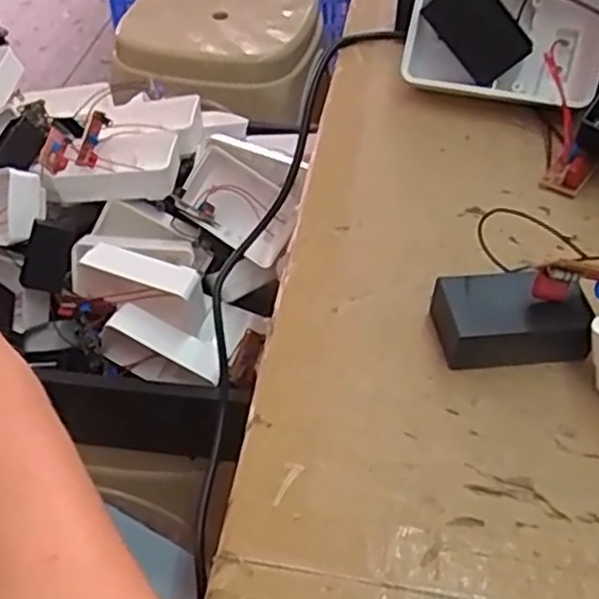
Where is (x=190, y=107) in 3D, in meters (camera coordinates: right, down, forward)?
(-0.089, -0.156, 0.598)

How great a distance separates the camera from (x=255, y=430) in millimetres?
239

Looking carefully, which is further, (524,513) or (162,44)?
(162,44)

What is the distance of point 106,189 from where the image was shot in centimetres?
54.2

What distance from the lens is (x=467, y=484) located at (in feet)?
0.744

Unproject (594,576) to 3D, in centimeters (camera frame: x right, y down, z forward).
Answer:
(8.1, 7.7, 20.9)

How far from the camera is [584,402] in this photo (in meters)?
0.249

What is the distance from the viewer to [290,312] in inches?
10.93

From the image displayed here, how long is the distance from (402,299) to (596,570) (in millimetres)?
113

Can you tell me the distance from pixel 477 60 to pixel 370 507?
0.235m

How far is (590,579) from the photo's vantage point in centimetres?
20.8

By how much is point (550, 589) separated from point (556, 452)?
0.144ft

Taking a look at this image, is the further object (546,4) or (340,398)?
(546,4)

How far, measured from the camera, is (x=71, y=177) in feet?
1.765

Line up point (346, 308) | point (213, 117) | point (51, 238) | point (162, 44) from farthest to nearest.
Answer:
point (162, 44) > point (213, 117) > point (51, 238) > point (346, 308)

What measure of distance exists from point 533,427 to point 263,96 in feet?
2.842

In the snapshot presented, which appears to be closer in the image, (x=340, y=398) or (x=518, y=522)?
(x=518, y=522)

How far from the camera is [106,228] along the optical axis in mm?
562

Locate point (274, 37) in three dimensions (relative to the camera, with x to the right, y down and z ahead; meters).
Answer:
(-0.036, -0.374, 1.055)

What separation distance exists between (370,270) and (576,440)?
9.6 cm

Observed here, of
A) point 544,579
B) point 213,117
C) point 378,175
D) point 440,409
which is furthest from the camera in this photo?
point 213,117

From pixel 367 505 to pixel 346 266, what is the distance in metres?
0.101

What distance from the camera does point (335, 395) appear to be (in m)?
0.249
